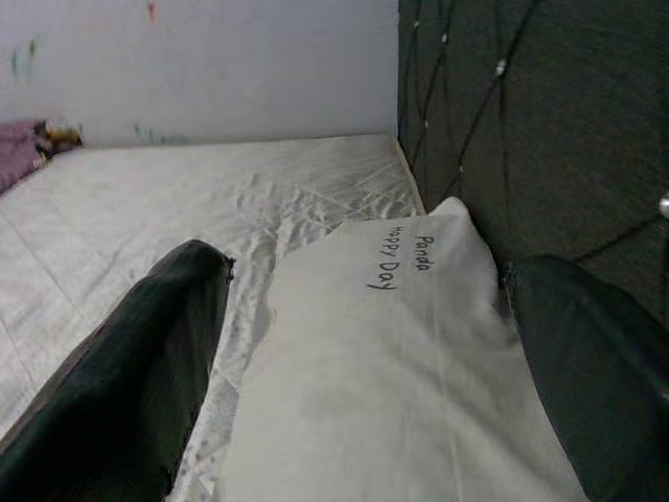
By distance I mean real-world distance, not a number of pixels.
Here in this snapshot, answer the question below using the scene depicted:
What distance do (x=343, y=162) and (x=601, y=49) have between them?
0.895m

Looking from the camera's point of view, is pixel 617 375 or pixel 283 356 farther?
pixel 283 356

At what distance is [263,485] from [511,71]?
18.21 inches

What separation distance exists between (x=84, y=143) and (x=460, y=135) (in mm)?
1293

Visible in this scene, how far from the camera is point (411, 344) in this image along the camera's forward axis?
38.4 centimetres

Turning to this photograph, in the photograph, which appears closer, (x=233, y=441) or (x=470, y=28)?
(x=233, y=441)

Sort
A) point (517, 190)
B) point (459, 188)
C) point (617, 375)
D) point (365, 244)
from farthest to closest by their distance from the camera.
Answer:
point (459, 188) > point (365, 244) > point (517, 190) > point (617, 375)

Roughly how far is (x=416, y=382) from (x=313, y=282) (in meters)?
0.197

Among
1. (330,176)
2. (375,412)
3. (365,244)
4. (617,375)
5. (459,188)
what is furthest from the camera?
(330,176)

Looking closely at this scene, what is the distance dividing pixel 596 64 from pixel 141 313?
0.363m

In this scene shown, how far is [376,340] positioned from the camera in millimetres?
393

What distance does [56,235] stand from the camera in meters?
0.951

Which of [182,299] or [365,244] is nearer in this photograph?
[182,299]

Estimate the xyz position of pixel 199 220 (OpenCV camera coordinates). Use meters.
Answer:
(-0.300, -0.062, 0.965)

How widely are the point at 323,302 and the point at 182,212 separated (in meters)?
0.650

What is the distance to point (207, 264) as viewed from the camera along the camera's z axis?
91 millimetres

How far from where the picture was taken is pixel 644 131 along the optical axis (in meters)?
0.266

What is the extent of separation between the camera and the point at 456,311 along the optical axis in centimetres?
42.3

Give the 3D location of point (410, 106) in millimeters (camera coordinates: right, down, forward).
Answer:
(192, -349, 1057)

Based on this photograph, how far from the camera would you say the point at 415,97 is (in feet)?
3.242

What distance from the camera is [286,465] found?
33.0 centimetres

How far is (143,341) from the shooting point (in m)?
0.063

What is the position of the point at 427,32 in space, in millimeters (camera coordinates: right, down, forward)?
(185, -421, 837)
